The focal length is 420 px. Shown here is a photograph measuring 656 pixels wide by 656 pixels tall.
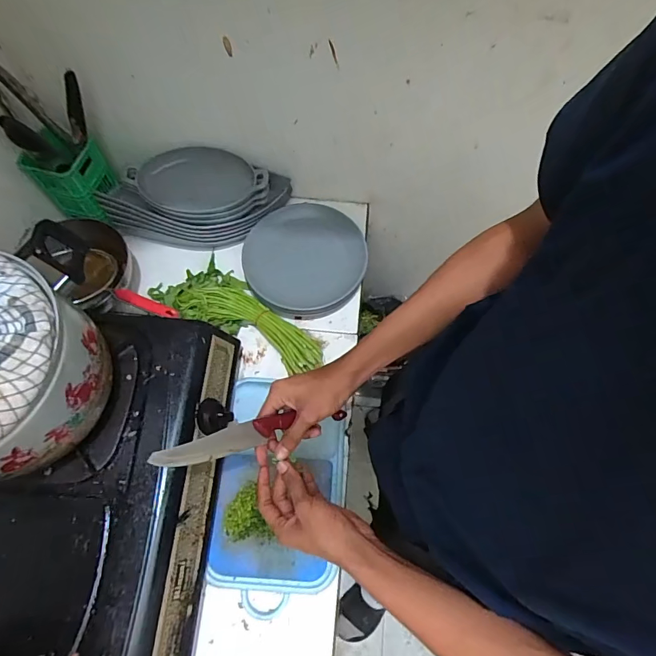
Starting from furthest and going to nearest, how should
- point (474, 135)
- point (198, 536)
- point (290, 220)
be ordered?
point (290, 220) > point (474, 135) > point (198, 536)

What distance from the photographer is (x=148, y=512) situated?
20.89 inches

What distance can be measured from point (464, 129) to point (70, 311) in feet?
2.120

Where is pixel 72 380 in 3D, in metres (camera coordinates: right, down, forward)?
(-0.283, 0.058, 0.461)

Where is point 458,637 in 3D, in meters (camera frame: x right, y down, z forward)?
(0.110, 0.261, 0.351)

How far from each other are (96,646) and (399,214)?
863 millimetres

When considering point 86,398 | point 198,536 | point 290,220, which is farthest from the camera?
point 290,220

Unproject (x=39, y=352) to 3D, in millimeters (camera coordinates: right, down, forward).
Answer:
(-278, 24, 399)

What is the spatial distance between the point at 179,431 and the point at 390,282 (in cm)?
71.5

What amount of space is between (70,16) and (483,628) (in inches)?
33.49

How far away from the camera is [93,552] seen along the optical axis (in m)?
0.511

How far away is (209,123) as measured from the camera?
829 millimetres

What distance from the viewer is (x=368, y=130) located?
69.7 cm

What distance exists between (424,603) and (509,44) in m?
0.675

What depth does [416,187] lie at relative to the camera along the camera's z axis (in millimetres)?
836

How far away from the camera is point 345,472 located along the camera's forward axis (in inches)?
26.24

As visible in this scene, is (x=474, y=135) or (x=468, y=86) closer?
(x=468, y=86)

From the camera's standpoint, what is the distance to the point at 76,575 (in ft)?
1.646

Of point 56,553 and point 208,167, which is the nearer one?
point 56,553

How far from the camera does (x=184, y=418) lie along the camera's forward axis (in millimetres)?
581

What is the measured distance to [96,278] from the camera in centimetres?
74.5

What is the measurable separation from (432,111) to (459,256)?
0.332 metres

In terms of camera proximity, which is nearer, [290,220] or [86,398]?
[86,398]
